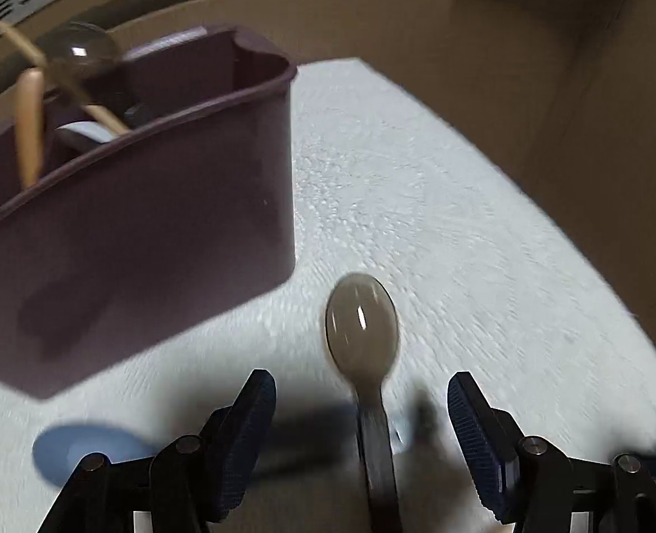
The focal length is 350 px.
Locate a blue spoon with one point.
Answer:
(77, 453)

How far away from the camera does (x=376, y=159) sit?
0.233 m

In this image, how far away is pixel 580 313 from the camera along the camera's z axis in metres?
0.166

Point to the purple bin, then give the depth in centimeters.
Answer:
[134, 241], 10.3 centimeters

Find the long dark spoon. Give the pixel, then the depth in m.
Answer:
[366,354], 0.152 m

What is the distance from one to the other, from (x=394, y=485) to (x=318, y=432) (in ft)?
0.132

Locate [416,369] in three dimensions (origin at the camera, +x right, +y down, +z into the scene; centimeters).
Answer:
(4.1, 4.8, 15.2)

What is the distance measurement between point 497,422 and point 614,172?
79.0 cm

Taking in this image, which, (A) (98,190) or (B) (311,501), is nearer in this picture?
(A) (98,190)

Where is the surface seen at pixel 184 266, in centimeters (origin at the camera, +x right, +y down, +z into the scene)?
(-5.5, -0.1, 12.5)

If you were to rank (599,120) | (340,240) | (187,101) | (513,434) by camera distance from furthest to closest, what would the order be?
(599,120)
(340,240)
(187,101)
(513,434)

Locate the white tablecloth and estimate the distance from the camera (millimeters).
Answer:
(472, 253), 189 millimeters

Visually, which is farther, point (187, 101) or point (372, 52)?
point (372, 52)

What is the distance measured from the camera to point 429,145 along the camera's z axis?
24.5cm

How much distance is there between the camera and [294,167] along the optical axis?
22.7 cm

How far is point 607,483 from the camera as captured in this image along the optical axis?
2.07 inches

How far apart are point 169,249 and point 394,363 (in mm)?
108

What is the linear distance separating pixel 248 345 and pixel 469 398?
0.337 feet

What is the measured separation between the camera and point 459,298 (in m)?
0.173

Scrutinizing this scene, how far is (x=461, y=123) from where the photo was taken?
54.0 centimetres

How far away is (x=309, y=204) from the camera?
207mm
